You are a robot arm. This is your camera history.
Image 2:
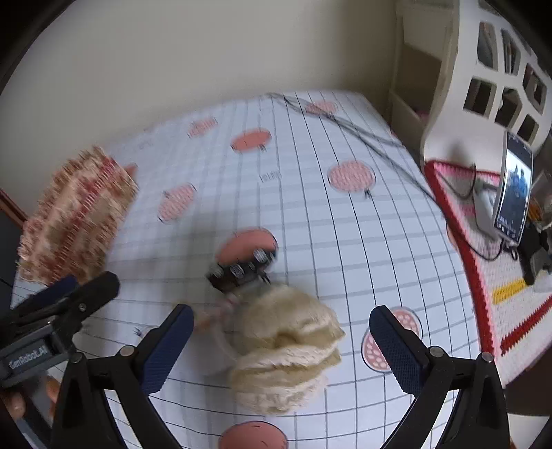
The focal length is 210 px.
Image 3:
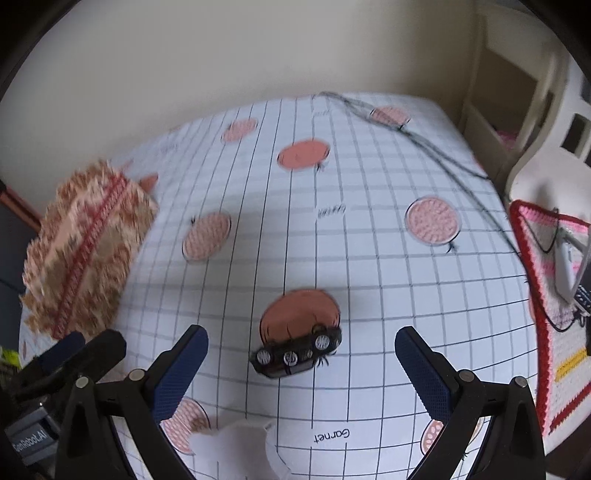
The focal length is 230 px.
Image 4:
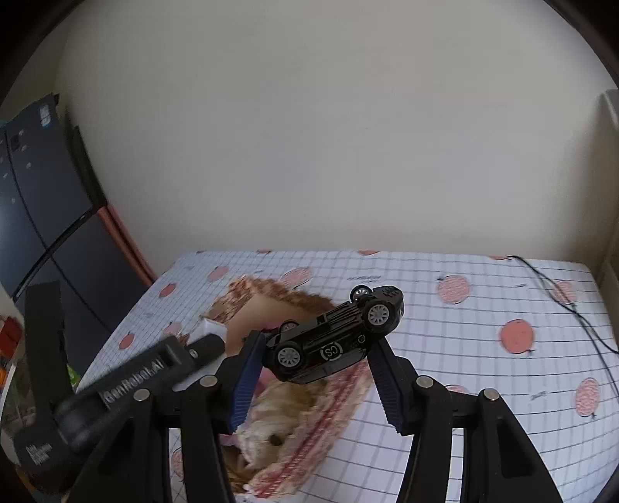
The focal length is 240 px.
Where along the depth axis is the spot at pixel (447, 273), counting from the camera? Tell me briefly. Looks like 39.3 cm.
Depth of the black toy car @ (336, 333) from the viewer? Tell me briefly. Somewhere near 10.2 cm.
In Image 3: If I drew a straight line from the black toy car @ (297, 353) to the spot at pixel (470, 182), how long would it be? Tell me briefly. Around 26.5 cm.
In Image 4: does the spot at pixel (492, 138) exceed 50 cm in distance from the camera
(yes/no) No
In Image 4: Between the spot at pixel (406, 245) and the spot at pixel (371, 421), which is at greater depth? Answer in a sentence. The spot at pixel (406, 245) is farther.
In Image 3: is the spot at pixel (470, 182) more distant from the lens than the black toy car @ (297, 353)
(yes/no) Yes
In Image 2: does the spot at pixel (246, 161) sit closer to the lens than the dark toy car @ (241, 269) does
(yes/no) No
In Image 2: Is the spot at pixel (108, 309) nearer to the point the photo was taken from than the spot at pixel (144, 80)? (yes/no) Yes
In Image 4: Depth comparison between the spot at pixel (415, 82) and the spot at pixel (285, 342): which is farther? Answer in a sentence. It would be the spot at pixel (415, 82).
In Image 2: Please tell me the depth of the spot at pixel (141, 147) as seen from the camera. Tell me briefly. 42.6 cm.
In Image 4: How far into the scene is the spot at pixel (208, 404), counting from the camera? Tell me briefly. Roughly 6.5 cm from the viewpoint.
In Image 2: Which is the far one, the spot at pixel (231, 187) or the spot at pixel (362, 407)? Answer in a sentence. That would be the spot at pixel (231, 187).
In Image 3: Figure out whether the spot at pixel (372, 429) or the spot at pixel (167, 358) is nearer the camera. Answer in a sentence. The nearer one is the spot at pixel (167, 358).
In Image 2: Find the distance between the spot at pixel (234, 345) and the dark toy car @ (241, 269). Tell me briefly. approx 7.2 cm
